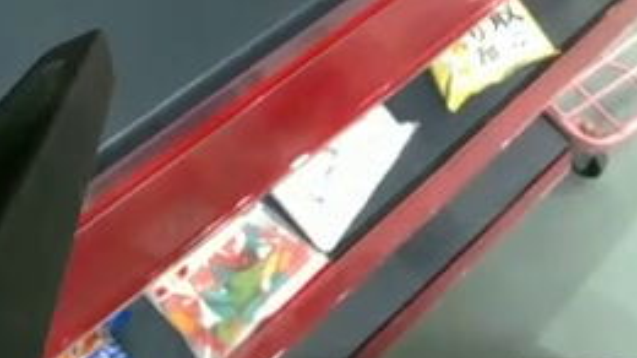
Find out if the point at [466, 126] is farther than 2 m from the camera no
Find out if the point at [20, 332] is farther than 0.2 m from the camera no
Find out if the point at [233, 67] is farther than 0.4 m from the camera no
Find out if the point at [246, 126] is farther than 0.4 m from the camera no
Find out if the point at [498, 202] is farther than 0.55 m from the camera yes
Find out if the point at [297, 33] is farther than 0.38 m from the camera no
